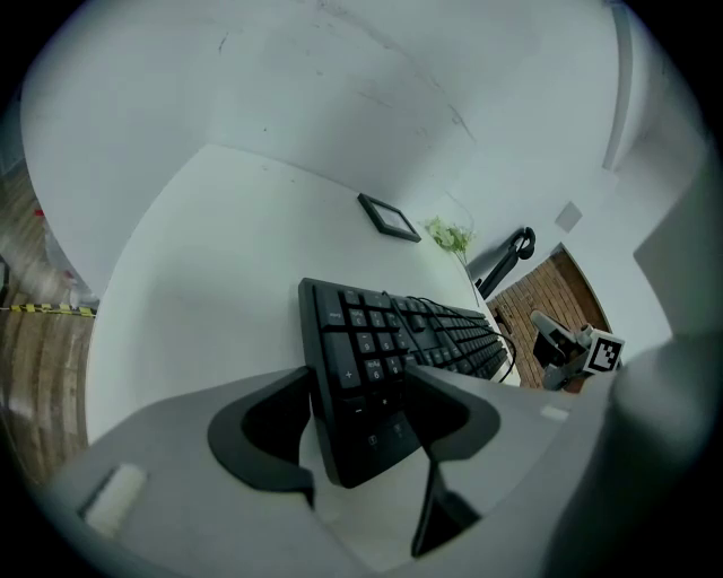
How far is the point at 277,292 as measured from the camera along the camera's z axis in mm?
140

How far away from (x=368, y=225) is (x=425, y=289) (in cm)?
15.8

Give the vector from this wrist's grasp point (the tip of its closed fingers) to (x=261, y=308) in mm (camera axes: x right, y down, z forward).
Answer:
(-87, -36, 15)

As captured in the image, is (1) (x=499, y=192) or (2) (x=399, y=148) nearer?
(2) (x=399, y=148)

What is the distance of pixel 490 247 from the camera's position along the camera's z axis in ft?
2.83

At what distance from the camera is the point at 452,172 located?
388 mm

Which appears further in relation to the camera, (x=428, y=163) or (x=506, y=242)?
(x=506, y=242)

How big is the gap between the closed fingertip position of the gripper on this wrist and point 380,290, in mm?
125

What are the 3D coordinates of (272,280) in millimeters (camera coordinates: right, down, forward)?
(-78, -6, 144)

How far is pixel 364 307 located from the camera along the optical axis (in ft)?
0.42

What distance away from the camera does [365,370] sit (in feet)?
0.34

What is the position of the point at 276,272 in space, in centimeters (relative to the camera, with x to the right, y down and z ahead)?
(-7.8, -1.3, 15.0)

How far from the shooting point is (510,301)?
1271mm

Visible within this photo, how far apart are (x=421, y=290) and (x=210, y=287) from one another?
0.952 ft

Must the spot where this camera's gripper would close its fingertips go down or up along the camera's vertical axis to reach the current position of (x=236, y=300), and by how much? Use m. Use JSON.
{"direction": "up", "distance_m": 0.042}

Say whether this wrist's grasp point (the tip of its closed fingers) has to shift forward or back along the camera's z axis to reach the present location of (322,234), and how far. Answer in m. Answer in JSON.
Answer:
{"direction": "forward", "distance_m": 0.109}

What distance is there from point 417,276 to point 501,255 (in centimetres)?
117.0

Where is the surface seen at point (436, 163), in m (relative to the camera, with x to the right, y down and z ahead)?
(0.196, -0.316, 0.357)

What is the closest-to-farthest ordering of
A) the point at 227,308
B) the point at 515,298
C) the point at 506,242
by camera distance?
1. the point at 227,308
2. the point at 506,242
3. the point at 515,298

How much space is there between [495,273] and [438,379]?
44.31 inches

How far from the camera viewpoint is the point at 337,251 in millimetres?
216

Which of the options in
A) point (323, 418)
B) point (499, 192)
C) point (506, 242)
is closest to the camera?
point (323, 418)

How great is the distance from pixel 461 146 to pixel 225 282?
550 mm

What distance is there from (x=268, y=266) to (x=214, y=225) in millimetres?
74

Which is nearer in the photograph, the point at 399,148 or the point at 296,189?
the point at 296,189

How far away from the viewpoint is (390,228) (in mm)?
320

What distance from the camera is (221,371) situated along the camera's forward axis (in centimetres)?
8.6
